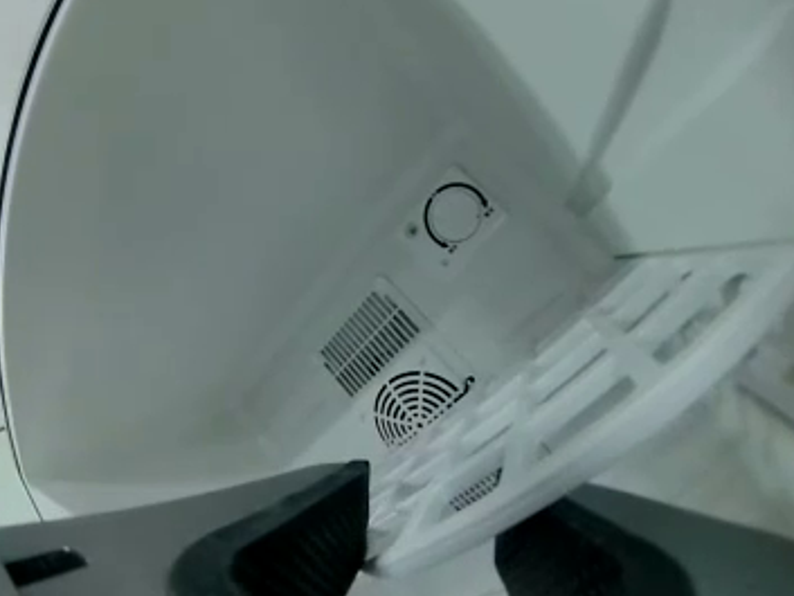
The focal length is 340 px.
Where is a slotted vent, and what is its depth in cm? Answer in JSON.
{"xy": [372, 338], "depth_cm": 25.9}
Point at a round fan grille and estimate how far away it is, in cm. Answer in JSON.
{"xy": [423, 403], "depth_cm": 24.8}
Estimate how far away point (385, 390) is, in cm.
25.9
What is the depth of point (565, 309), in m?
0.213
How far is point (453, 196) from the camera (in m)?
0.225
